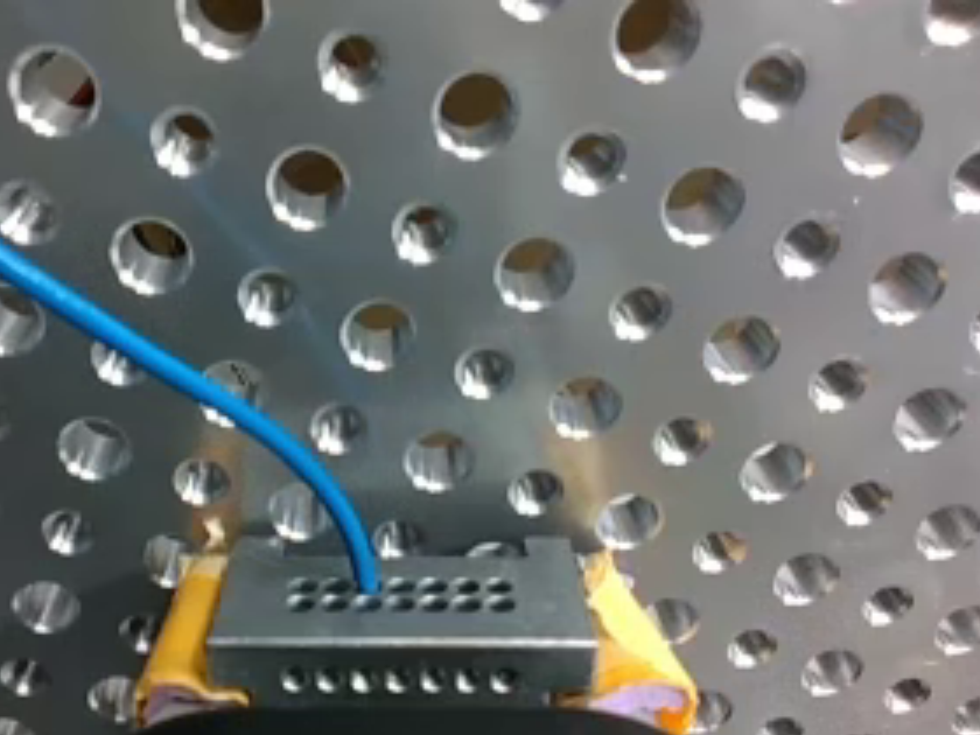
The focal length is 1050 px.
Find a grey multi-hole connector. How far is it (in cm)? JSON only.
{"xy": [474, 638], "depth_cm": 11.1}
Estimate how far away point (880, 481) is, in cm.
14.3
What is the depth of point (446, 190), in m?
0.120
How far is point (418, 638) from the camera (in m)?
0.111
